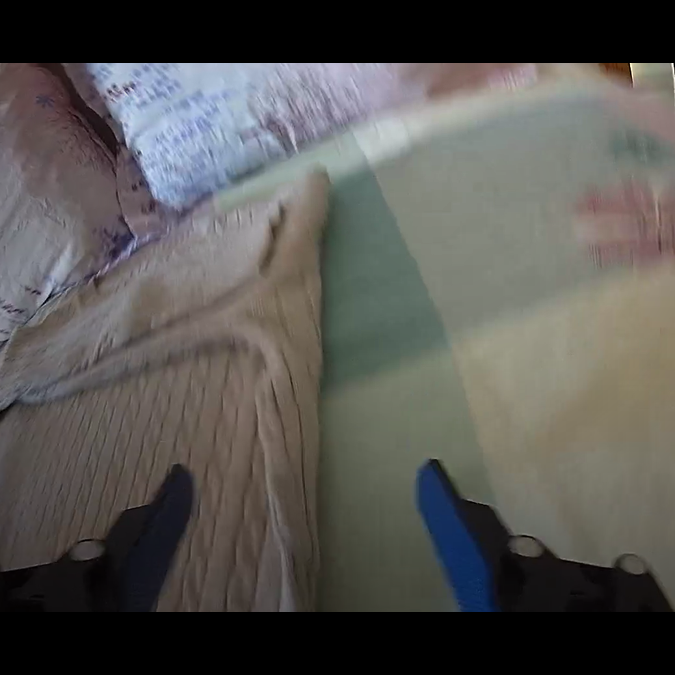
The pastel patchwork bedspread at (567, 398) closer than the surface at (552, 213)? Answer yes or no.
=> Yes
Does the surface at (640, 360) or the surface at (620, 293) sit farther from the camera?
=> surface at (620, 293)
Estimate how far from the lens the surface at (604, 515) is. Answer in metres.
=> 0.099
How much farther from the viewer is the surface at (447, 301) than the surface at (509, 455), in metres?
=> 0.060
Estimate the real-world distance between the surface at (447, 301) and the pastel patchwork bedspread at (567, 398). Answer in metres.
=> 0.077
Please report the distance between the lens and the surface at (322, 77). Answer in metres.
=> 0.332
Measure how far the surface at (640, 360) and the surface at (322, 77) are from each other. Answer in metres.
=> 0.356
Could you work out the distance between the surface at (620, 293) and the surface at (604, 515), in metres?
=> 0.102
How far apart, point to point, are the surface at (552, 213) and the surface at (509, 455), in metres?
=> 0.148
